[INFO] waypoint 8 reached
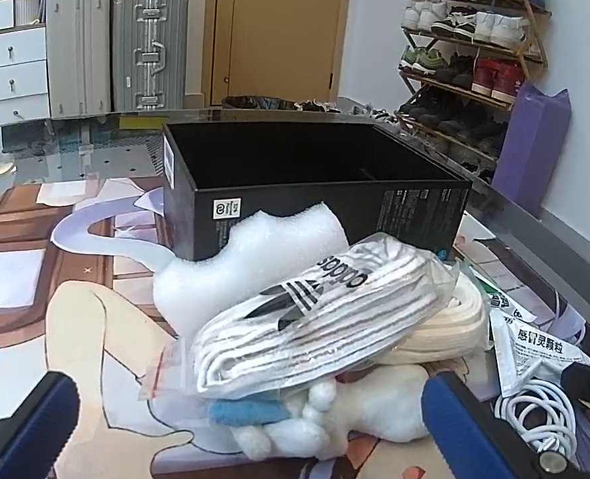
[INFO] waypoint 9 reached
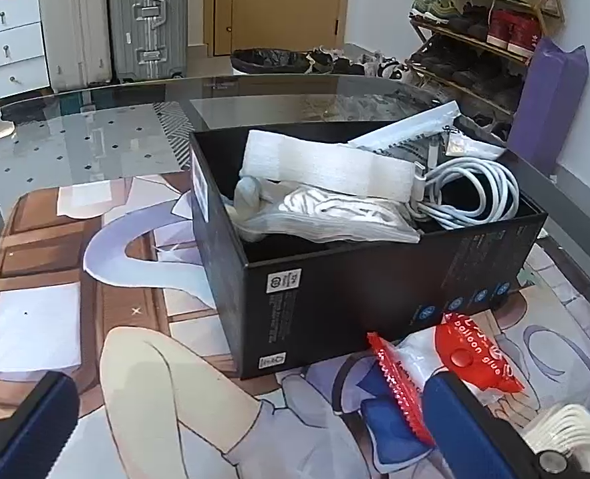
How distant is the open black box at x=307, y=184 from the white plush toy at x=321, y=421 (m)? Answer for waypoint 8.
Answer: Just about 0.11 m.
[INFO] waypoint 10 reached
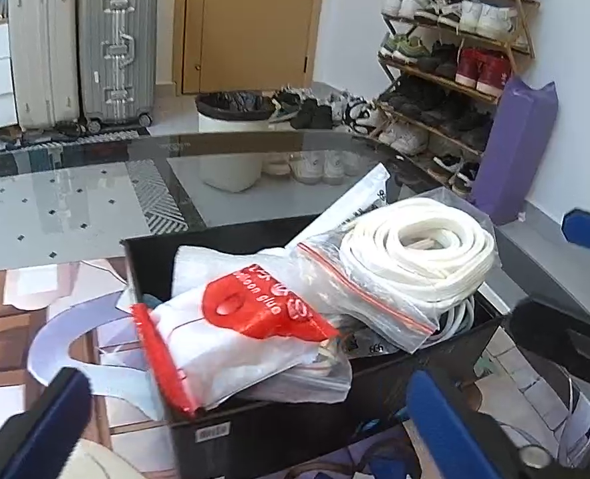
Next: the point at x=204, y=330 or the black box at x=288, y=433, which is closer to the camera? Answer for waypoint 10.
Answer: The point at x=204, y=330 is the nearer one.
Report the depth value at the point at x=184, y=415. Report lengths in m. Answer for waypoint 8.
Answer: I'd say 0.16 m.
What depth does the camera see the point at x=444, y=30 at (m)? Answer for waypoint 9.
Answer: The point at x=444, y=30 sits about 1.52 m away.
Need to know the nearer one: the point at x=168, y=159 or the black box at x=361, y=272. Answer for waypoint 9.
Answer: The black box at x=361, y=272.
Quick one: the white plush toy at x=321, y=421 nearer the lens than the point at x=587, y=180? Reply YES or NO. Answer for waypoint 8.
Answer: YES
